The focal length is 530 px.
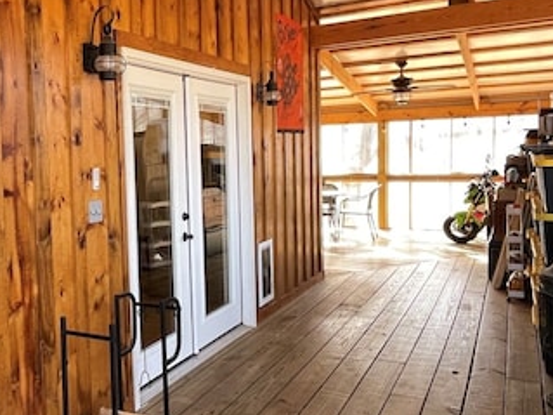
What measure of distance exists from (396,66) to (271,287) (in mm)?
5216

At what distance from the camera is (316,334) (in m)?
4.38

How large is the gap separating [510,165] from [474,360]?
2946mm

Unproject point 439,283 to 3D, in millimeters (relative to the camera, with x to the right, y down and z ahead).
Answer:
(1838, 849, 5975)

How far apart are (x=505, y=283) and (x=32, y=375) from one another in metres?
4.75

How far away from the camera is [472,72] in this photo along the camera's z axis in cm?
819

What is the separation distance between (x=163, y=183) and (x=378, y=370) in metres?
1.92

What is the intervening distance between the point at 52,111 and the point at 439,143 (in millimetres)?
9165

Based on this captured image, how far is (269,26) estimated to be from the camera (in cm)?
498

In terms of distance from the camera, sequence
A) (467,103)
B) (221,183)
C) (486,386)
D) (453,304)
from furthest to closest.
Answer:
(467,103)
(453,304)
(221,183)
(486,386)

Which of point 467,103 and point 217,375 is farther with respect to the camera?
point 467,103

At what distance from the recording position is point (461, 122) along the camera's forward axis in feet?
33.9

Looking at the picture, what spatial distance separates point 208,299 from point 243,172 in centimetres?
109

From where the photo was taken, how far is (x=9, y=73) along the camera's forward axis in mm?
2335

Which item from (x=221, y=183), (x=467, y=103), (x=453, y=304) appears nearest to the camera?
(x=221, y=183)

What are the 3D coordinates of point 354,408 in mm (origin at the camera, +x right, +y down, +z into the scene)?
(451, 1150, 3090)

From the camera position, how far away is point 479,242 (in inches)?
350

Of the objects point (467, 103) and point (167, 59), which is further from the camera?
point (467, 103)

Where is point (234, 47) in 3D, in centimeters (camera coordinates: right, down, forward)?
(-34, -132, 432)

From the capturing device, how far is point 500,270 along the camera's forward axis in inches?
224

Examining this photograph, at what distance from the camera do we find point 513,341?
13.5 ft

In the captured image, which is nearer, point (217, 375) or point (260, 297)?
point (217, 375)

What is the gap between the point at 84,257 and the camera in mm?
2775
